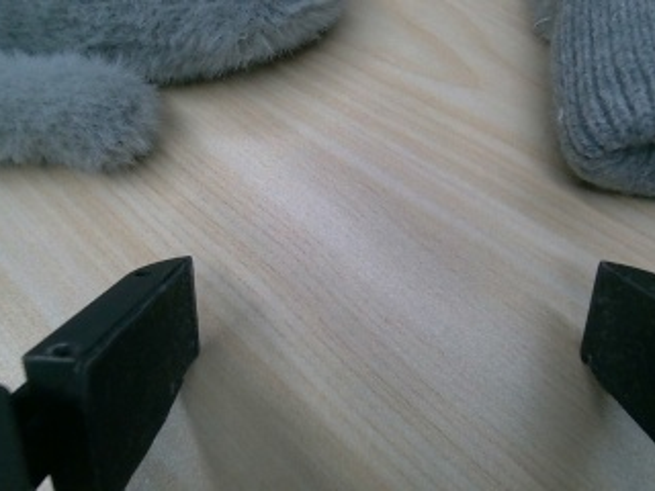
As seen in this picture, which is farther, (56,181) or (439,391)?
(56,181)

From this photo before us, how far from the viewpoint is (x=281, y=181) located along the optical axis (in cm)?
12.6

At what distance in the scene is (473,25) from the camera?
0.153 m

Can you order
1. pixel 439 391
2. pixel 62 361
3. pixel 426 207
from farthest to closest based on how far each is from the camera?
pixel 426 207
pixel 439 391
pixel 62 361

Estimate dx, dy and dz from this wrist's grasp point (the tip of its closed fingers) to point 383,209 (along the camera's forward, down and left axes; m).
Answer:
(0.008, -0.018, -0.002)

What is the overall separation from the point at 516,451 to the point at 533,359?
0.067ft

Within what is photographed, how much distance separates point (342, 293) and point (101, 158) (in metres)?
0.075

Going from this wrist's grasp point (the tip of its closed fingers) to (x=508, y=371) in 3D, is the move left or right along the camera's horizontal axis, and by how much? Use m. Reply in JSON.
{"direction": "right", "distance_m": 0.028}

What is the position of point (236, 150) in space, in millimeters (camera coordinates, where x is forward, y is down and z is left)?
(131, -28, 27)

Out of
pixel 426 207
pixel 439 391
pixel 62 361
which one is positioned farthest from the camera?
pixel 426 207

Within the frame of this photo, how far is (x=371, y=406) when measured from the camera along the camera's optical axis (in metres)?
0.097

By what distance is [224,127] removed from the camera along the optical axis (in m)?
0.136

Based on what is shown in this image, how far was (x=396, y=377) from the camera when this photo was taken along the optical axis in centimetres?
9.9

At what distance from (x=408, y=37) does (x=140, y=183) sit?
100 millimetres

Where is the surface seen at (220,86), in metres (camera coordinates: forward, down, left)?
(0.144, -0.051, 0.034)

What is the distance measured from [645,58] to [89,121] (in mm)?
140

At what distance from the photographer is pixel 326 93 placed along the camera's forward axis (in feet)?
0.461

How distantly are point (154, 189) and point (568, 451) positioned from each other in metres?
0.120

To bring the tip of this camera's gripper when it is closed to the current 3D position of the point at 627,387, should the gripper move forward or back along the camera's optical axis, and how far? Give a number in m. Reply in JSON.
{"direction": "back", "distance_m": 0.037}

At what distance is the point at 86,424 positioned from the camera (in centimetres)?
5.5

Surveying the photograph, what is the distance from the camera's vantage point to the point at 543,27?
0.145 metres

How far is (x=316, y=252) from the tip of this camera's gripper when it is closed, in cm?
1.8

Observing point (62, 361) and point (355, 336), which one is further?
point (355, 336)

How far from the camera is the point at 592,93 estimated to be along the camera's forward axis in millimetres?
108

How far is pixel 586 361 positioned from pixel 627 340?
24 mm

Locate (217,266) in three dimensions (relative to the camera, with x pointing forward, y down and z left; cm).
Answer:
(11.4, 0.5, 2.8)

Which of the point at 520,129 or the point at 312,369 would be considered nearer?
the point at 312,369
